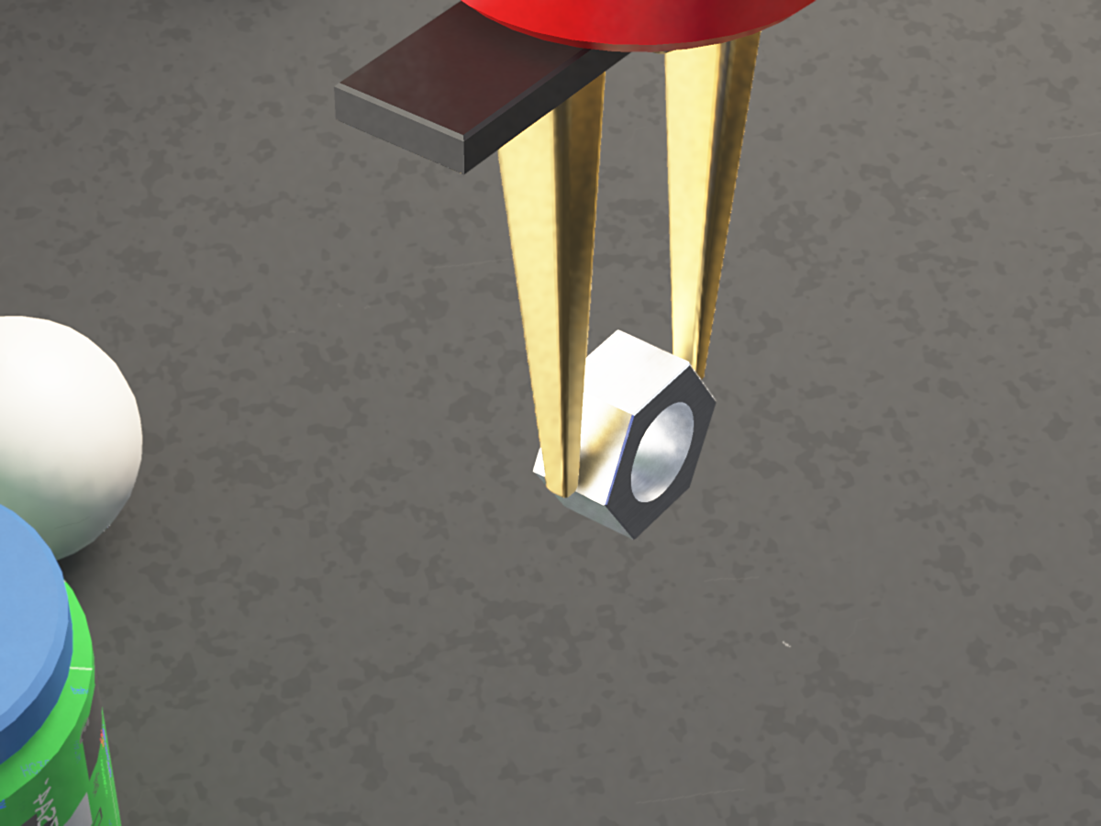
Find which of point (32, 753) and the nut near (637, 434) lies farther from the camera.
Point (32, 753)
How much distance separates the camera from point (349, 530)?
Roughly 34.2 in
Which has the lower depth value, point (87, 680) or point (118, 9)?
Point (87, 680)
